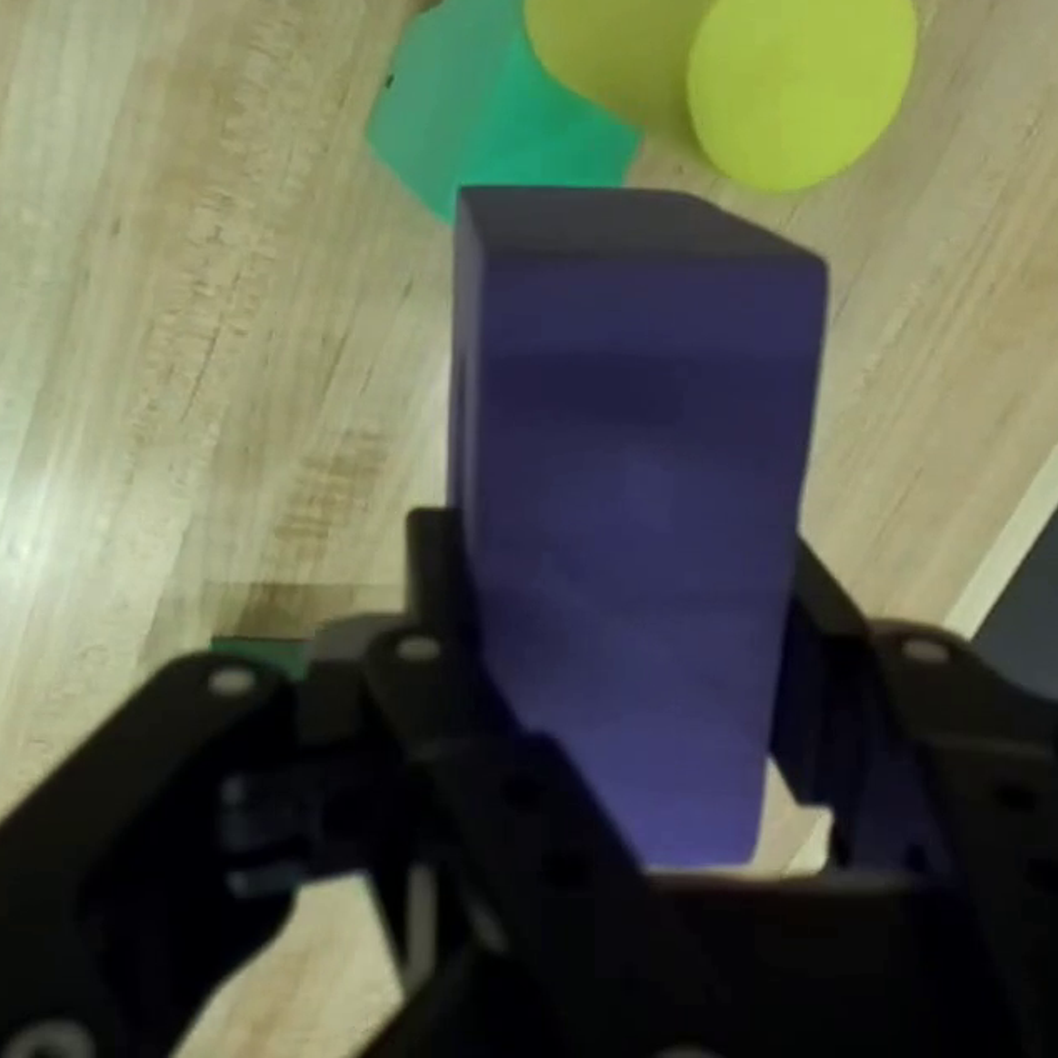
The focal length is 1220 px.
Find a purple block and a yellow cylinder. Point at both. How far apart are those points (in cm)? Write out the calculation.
Purple block: at (637, 302), depth: about 13.2 cm
Yellow cylinder: at (718, 22), depth: about 17.8 cm
Gap in the image plane: about 5.2 cm
Depth gap = 17.8 - 13.2 = 4.6 cm
Total distance = sqrt(gap in the image plane^2 + depth gap^2) = sqrt(5.2^2 + 4.6^2) = 6.9 cm
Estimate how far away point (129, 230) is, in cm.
33.2
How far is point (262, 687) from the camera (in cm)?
11.6
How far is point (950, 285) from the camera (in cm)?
40.3
